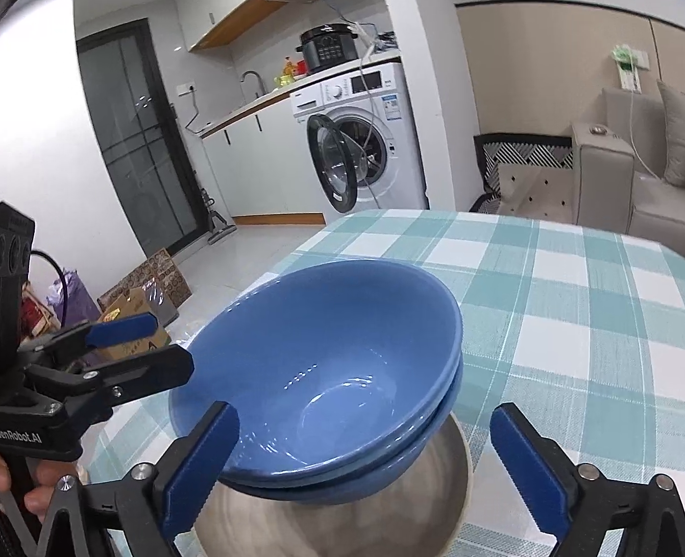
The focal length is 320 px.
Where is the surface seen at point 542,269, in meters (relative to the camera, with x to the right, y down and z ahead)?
(0.258, -0.020, 0.348)

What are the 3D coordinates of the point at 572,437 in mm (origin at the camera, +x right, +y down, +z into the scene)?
(173, 115, 165)

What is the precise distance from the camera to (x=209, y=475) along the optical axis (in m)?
0.077

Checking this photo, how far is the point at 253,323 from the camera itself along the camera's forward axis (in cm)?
22.4

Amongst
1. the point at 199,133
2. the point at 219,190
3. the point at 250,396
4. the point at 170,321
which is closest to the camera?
the point at 250,396

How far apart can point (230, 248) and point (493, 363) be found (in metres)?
2.175

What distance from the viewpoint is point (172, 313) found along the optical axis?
1495mm

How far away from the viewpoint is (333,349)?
0.743ft

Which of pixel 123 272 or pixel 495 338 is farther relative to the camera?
pixel 123 272

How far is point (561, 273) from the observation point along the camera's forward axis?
32.9 centimetres

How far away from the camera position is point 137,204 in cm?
197.7

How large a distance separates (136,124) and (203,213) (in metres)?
0.993

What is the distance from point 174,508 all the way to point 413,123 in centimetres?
139.7

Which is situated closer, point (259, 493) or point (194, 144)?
point (259, 493)

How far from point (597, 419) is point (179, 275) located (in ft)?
6.033

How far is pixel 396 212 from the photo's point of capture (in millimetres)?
615

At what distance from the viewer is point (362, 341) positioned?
8.67 inches

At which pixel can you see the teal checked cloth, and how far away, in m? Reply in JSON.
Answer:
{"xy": [580, 298], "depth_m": 0.284}
